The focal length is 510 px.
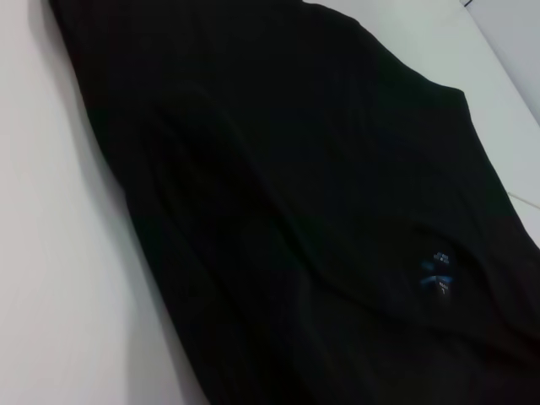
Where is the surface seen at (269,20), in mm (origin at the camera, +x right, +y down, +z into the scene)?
(5, -150, 420)

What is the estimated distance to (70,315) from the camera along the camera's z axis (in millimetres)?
182

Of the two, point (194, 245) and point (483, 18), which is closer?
point (194, 245)

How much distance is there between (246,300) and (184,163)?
0.248 ft

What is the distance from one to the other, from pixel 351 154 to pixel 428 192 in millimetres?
94

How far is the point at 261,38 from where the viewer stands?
1.296 feet

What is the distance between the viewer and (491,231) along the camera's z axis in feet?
1.555

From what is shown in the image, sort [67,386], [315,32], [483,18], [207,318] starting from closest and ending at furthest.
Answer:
[67,386]
[207,318]
[315,32]
[483,18]

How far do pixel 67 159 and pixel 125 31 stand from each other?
10.4 centimetres

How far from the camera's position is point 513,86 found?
940 millimetres

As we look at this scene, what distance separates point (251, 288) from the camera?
0.231 metres

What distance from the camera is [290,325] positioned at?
0.225 meters

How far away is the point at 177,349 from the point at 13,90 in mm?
128

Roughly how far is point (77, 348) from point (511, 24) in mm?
1038

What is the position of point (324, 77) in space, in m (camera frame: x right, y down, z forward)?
(0.050, -0.106, 0.427)

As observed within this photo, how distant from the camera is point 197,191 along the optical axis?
0.250m

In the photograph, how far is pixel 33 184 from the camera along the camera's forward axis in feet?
0.659

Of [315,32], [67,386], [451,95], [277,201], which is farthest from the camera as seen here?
[451,95]

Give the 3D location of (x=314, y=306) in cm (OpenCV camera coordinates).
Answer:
(2.6, 5.2, 26.4)

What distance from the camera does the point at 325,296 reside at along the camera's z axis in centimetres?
27.6

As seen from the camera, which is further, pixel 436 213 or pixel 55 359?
pixel 436 213

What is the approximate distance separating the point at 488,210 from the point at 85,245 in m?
0.412

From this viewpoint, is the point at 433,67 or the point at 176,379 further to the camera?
the point at 433,67
